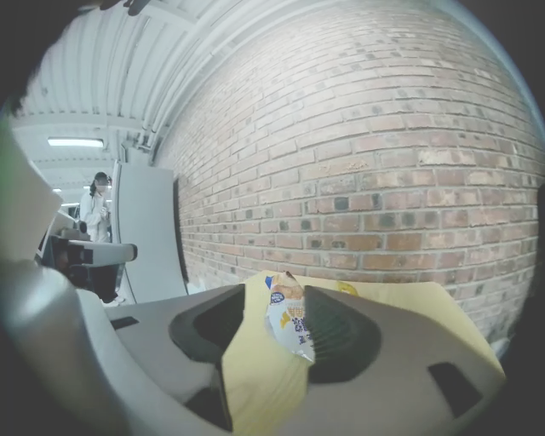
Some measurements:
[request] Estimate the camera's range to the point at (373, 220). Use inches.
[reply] 12.4 inches
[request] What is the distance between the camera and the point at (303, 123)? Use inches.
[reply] 15.8 inches
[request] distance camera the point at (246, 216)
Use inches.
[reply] 23.0 inches
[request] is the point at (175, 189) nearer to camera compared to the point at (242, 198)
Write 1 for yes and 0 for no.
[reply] 0
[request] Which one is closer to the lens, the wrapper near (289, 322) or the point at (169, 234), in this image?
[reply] the wrapper near (289, 322)
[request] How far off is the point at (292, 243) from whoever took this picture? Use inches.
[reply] 18.3 inches
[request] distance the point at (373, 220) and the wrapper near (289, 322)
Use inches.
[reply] 13.5 inches
